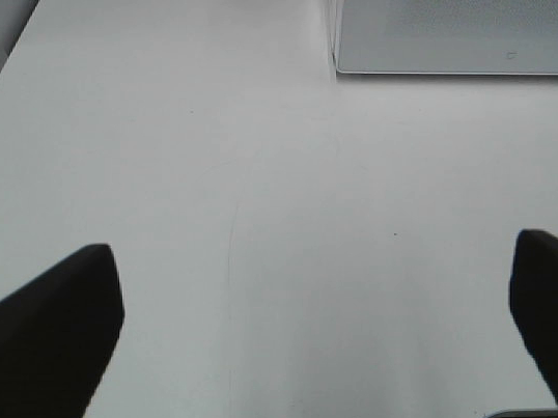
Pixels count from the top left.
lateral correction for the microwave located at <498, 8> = 17 centimetres to the right
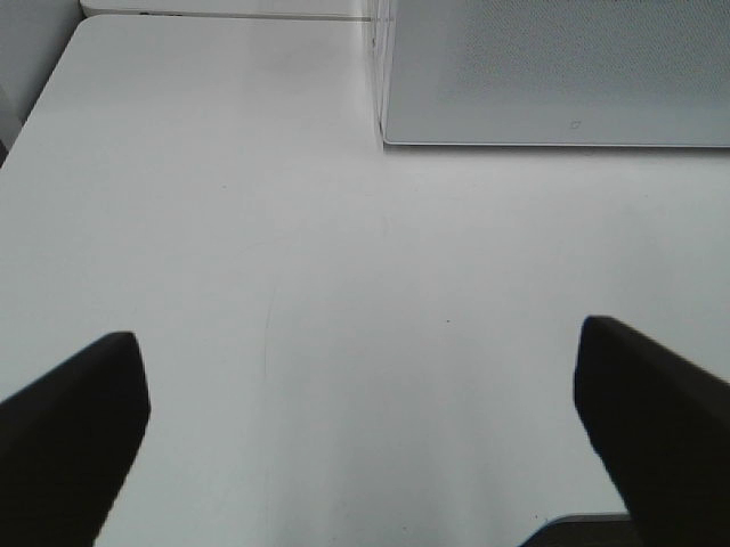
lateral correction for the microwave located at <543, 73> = 16 centimetres to the right
